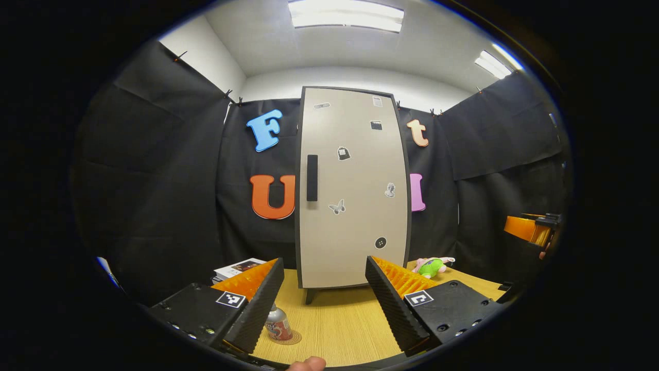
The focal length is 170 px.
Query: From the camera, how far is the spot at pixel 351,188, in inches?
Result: 19.7 inches
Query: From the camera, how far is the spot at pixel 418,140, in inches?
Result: 43.1 inches
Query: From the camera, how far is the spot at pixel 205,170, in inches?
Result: 31.3 inches
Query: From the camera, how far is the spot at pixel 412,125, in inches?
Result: 43.7 inches
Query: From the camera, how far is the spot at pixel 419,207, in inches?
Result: 38.6 inches
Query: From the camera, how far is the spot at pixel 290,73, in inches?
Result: 59.3 inches
